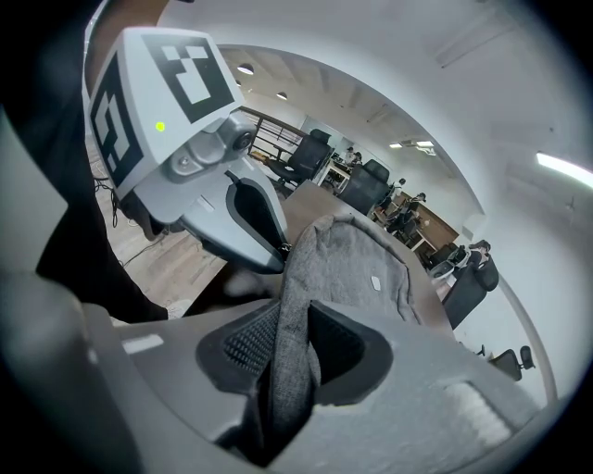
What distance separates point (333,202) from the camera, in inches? 22.5 in
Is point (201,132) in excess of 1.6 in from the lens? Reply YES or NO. YES
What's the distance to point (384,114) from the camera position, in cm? 335.7 cm
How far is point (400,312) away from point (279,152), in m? 2.065 m
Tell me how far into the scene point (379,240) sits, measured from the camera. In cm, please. 23.3 cm
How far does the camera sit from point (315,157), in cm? 180.3 cm
